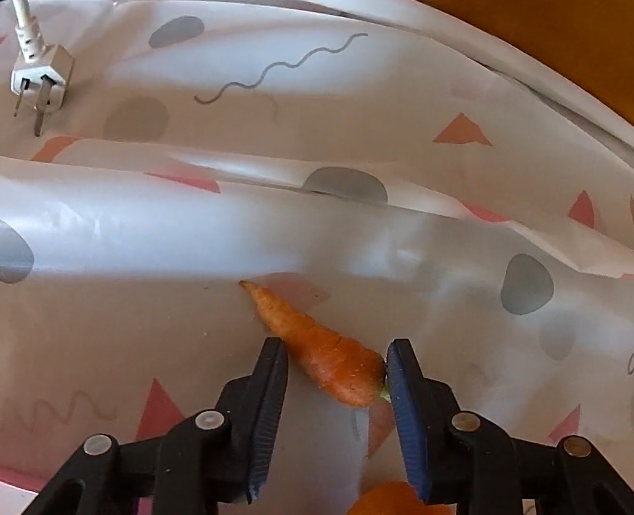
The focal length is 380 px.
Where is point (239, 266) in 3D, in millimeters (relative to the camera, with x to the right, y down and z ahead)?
(-28, 3, 132)

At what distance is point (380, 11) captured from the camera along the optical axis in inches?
6.61

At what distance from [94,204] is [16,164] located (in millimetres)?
40

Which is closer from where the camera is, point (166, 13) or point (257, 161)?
point (257, 161)

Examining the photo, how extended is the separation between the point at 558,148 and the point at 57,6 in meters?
0.33

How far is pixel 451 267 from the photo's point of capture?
0.14m

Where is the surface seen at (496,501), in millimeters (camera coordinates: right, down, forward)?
(30, 42, 49)

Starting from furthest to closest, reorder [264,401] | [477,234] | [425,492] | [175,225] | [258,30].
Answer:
[258,30], [477,234], [175,225], [264,401], [425,492]

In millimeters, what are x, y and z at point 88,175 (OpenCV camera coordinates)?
(-77, -27, 108)

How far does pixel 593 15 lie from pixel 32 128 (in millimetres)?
314

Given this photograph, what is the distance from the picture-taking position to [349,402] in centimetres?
12.4

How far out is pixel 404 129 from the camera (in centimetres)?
17.3

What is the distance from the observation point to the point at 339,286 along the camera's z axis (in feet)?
0.46

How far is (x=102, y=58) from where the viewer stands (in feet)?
0.51

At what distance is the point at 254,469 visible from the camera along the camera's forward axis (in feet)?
0.22

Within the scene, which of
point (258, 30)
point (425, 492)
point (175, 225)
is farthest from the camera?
point (258, 30)

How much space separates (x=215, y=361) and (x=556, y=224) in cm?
15.7

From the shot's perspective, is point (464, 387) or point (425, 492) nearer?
point (425, 492)

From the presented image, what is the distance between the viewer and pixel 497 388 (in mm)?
145

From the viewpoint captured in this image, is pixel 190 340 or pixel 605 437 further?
pixel 605 437

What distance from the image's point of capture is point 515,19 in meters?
0.17

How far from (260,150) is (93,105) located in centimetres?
8.6
